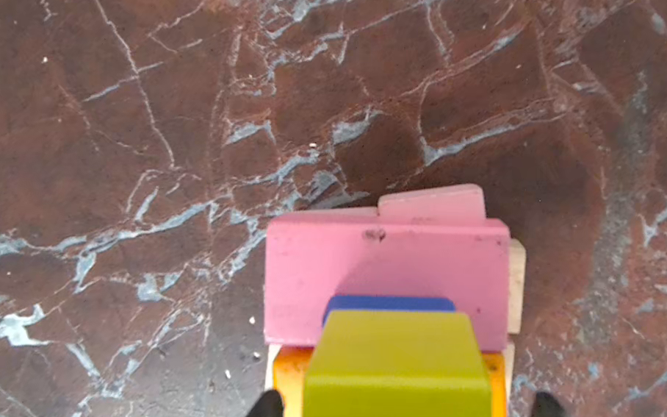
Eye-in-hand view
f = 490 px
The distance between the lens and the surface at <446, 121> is 16cm.
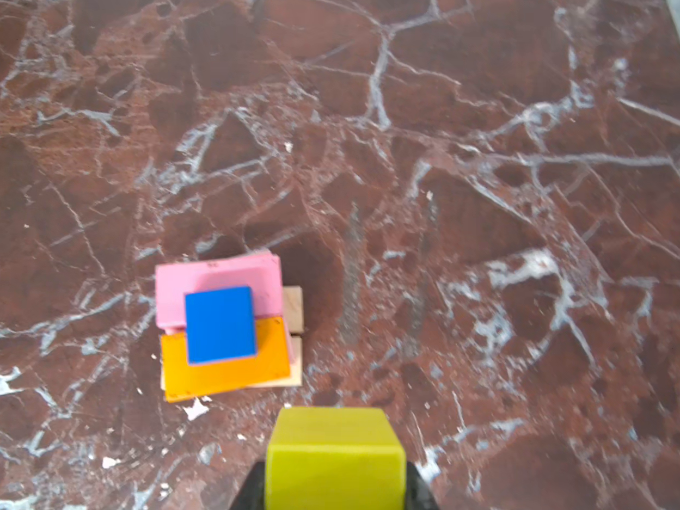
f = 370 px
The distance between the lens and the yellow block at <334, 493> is 8cm.
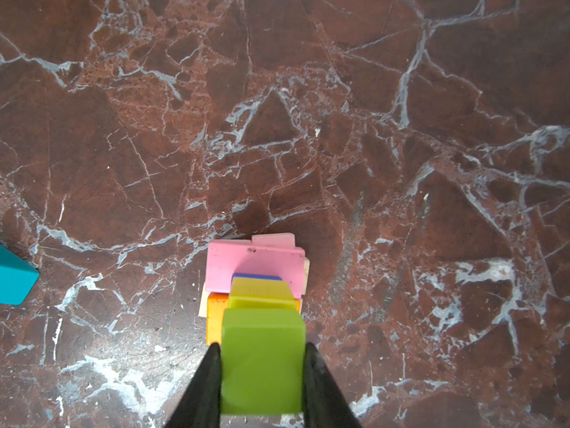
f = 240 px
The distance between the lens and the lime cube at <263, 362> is 8cm.
